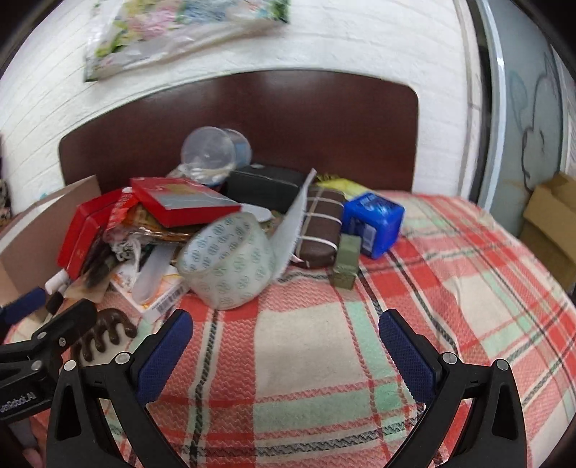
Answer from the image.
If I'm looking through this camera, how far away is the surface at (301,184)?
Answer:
29.8 cm
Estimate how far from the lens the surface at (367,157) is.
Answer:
37.9 cm
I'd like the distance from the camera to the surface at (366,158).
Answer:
38.1 cm
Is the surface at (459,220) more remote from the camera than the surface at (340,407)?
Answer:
yes
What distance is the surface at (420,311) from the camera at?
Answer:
17.2 cm
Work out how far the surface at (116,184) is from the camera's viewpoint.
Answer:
37.3 cm
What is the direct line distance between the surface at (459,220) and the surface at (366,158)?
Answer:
20.9 cm
